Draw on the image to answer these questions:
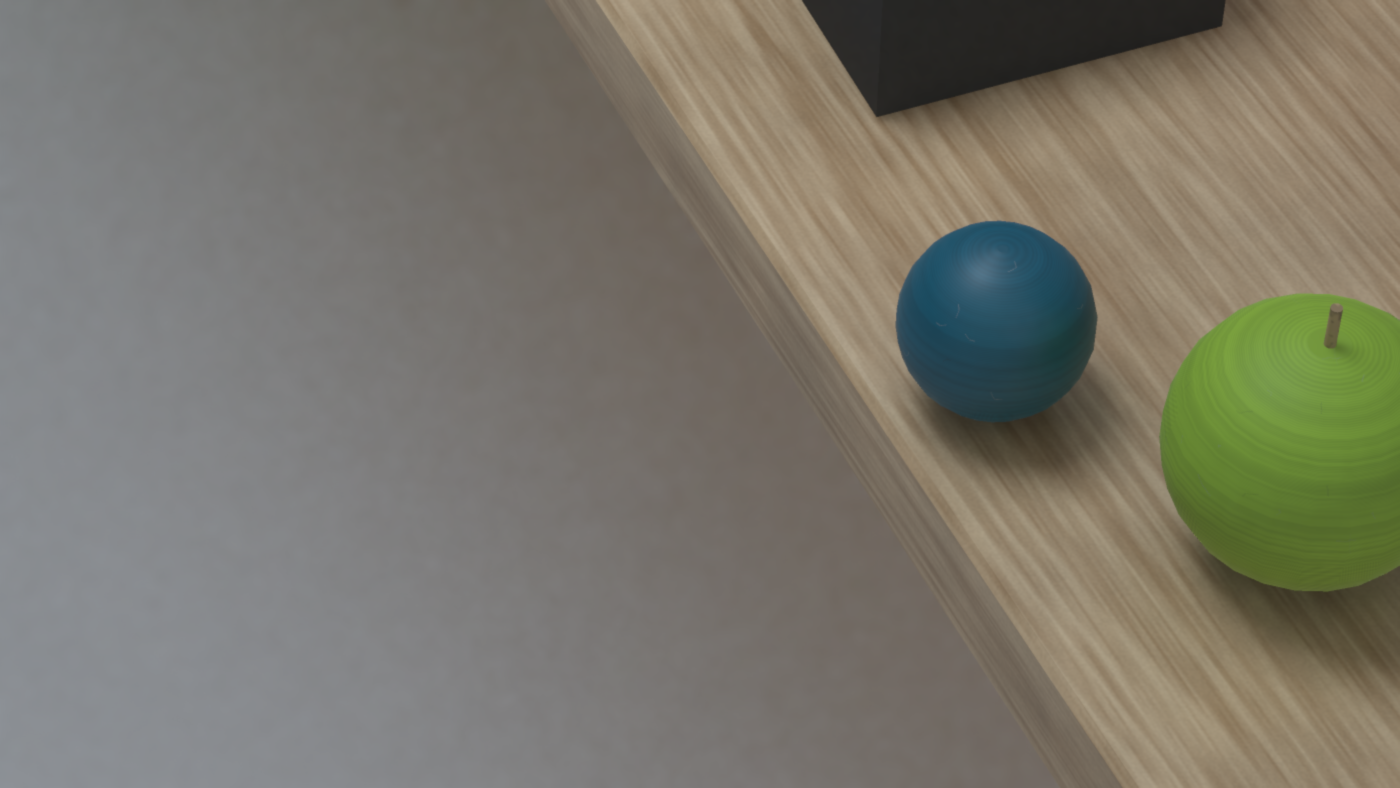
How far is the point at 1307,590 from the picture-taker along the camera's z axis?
72.1cm

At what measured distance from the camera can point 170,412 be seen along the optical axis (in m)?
1.619

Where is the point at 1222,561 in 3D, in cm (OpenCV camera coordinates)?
(10.6, 3.4, 72.5)

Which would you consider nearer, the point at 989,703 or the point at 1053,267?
the point at 1053,267

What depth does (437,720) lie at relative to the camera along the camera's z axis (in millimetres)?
1496

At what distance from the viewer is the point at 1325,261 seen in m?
0.803

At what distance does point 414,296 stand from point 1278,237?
2.962 feet

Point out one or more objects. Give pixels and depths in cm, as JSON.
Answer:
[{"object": "ball", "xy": [996, 321], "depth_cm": 73.7}]

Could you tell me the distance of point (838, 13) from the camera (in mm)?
840

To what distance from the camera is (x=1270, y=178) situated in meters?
0.822

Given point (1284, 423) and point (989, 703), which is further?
point (989, 703)

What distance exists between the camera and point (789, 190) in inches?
32.21

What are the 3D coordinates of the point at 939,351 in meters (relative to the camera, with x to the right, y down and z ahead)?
(0.050, -0.009, 0.743)

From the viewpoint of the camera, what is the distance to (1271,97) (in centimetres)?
84.1

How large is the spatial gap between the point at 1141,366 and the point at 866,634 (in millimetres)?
758

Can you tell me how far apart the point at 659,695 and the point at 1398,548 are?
2.683 ft

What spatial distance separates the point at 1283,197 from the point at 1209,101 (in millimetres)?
36

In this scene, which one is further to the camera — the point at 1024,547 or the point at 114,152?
the point at 114,152
